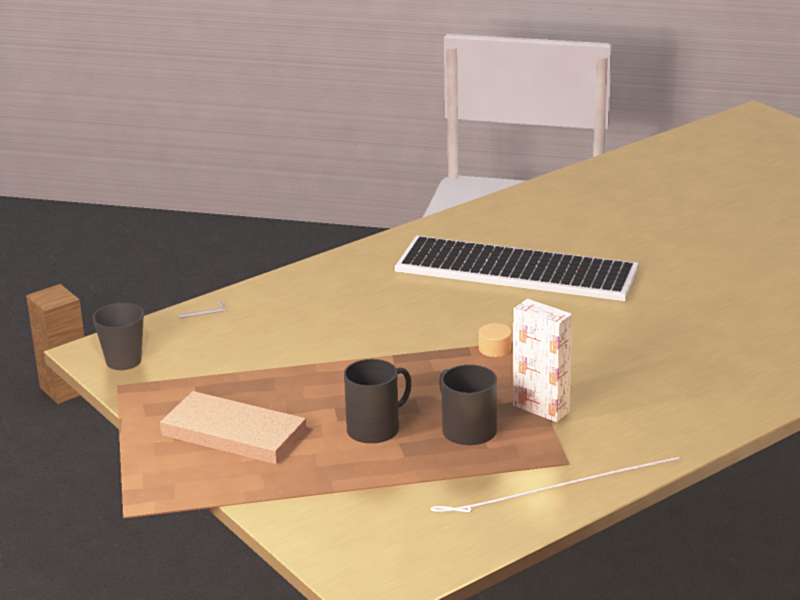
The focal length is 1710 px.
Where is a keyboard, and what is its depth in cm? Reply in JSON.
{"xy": [519, 268], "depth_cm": 316.5}
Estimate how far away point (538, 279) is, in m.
3.126
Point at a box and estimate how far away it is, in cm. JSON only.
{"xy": [233, 427], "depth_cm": 269.8}
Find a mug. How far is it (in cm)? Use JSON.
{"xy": [373, 400], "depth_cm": 265.7}
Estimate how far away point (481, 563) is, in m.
2.427
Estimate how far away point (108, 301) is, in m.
4.911
